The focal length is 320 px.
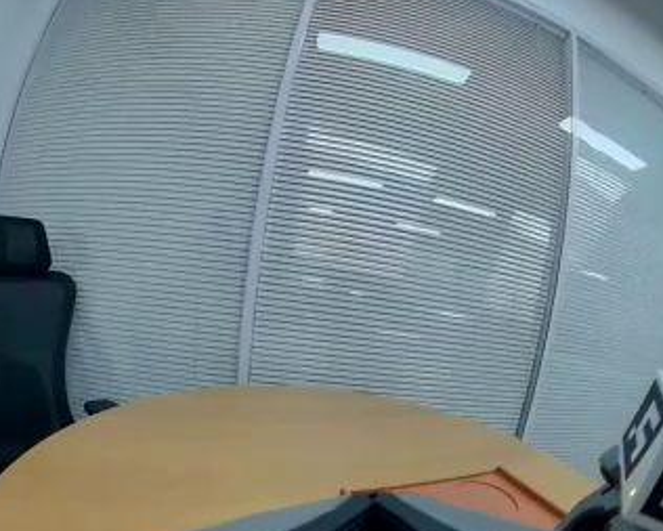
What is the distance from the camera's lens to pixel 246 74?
1.040m

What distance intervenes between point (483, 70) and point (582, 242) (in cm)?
78.2

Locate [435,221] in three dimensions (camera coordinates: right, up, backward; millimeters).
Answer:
(342, 156, -1039)

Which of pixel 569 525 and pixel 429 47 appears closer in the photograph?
pixel 569 525

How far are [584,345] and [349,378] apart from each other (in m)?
1.007

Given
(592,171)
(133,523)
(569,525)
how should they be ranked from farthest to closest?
1. (592,171)
2. (133,523)
3. (569,525)

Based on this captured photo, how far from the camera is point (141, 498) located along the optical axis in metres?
0.314

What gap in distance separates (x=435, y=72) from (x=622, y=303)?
1.248 metres

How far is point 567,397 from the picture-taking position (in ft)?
3.363

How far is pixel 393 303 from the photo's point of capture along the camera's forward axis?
101.9 cm

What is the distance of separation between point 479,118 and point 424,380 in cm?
97.4

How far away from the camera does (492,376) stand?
40.09 inches

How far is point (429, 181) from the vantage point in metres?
1.046

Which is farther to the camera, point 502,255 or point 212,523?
point 502,255

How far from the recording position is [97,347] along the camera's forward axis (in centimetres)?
97.2

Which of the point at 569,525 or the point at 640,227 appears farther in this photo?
the point at 640,227

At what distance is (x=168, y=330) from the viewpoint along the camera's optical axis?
0.985 m

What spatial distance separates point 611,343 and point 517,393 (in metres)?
0.556

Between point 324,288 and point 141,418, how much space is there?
0.626 m

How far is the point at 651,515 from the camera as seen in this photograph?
7.4 cm

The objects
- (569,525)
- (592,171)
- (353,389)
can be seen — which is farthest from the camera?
(592,171)

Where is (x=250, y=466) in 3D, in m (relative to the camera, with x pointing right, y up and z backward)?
(-0.137, -0.306, -0.428)

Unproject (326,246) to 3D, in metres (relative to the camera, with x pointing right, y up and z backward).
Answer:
(-0.017, 0.060, -1.017)
